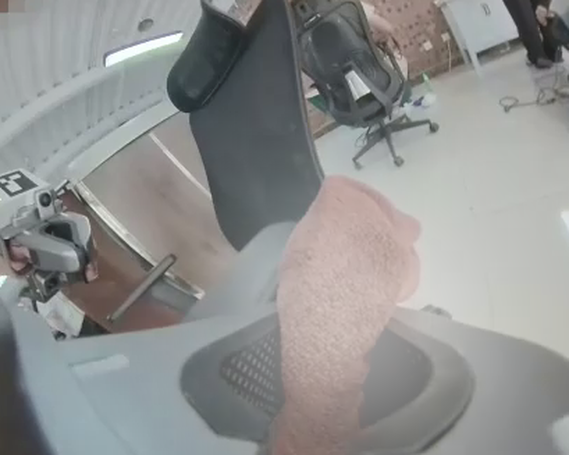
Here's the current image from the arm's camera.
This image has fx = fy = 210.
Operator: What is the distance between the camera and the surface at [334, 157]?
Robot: 79.3in.
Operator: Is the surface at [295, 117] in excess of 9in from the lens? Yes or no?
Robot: Yes.
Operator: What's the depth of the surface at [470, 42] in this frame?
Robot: 41.2in.
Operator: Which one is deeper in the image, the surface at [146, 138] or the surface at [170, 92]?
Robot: The surface at [146, 138].
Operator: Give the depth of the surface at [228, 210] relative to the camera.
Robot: 24.2in.
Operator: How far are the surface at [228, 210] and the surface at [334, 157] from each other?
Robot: 66.4in.
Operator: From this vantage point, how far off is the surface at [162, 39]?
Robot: 85.8in.
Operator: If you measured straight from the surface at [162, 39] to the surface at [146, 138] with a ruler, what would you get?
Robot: 113.6in.
